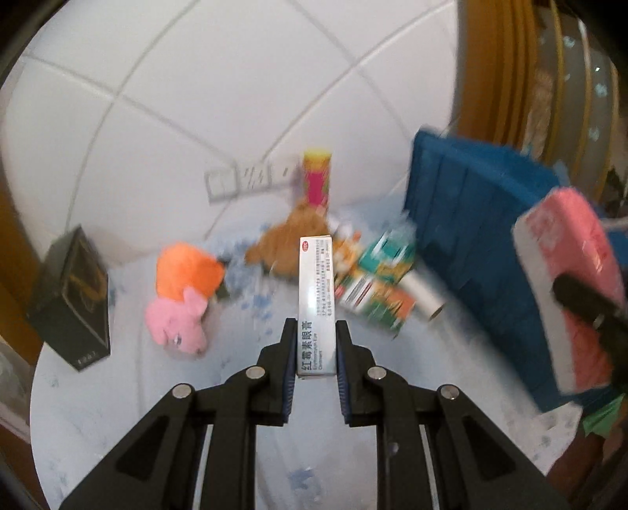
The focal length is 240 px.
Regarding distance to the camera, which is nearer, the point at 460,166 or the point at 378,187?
the point at 460,166

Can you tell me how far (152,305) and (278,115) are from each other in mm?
489

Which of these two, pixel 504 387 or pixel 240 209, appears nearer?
pixel 504 387

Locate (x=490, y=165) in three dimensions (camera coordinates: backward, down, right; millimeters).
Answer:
(-259, -142, 255)

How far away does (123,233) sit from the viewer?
19.32 inches

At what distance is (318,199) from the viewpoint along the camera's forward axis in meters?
0.562

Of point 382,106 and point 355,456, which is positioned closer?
point 355,456

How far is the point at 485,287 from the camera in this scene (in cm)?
31.2

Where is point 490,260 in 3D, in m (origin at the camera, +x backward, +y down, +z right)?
(-0.294, -0.006, 0.266)

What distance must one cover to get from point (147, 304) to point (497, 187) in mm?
658

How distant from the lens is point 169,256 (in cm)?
35.5

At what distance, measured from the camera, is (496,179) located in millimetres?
244

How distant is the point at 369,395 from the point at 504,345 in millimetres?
392

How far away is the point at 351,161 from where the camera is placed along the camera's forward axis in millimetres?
654

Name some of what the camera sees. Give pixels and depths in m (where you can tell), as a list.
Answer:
- tiled wall (220, 98): 0.417 m
- round table (163, 378): 0.312 m
- white roll (426, 302): 0.399 m
- blue bin (479, 220): 0.298 m
- black box (73, 302)
- brown plush (291, 243): 0.432 m

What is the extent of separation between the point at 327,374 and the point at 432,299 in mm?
364

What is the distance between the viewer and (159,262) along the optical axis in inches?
14.04

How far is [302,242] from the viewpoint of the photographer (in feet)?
0.469
